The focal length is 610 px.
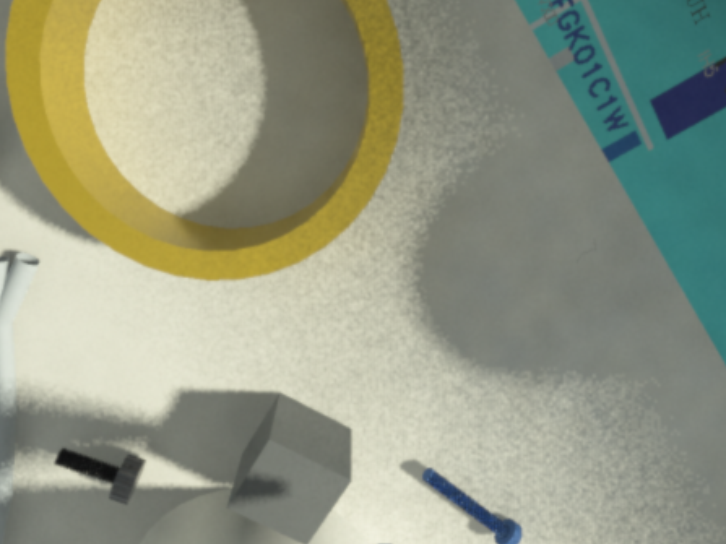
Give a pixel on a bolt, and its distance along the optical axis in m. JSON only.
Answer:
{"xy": [106, 471], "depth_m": 0.188}

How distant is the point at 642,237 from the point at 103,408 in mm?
172

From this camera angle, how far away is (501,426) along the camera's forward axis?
0.195 meters

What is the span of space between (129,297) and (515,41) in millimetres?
130

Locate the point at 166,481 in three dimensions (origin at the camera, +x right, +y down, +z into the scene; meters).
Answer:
(-0.066, 0.070, 0.200)

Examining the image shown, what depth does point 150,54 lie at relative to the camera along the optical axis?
0.520 ft

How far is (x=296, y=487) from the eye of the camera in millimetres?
170

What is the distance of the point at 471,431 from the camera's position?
0.195 meters

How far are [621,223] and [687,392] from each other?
6.1 cm

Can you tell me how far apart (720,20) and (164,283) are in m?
0.166

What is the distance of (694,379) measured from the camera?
191mm

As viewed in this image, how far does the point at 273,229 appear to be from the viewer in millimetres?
162

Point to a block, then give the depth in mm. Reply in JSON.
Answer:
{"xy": [293, 470], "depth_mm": 168}

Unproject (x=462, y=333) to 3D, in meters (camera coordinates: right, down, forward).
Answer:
(0.030, 0.019, 0.185)

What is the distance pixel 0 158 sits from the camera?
0.544ft

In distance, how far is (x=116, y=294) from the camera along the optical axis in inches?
7.05
